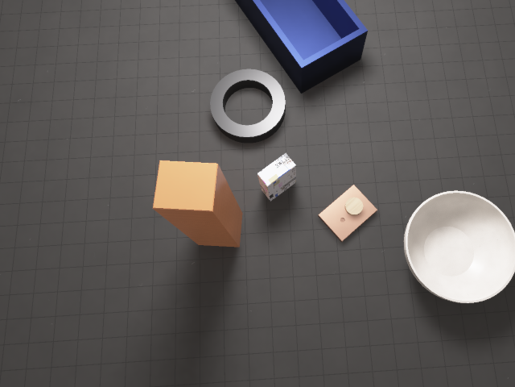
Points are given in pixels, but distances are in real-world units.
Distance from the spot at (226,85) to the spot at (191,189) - 29.4 centimeters
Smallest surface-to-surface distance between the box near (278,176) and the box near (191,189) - 4.3 centimeters
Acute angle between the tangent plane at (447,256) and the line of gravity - 90 degrees
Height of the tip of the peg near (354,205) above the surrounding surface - 0.8 centimeters
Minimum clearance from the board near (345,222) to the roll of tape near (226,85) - 14.2 centimeters
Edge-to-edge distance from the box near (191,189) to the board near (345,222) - 11.0 centimeters
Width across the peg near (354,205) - 2.6 centimeters
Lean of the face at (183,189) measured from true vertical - 90 degrees
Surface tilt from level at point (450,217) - 35 degrees
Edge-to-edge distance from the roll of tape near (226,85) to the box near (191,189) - 11.0 centimeters
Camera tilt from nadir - 17 degrees
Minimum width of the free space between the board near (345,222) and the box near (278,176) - 6.0 centimeters
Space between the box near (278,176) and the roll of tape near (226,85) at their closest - 6.1 centimeters
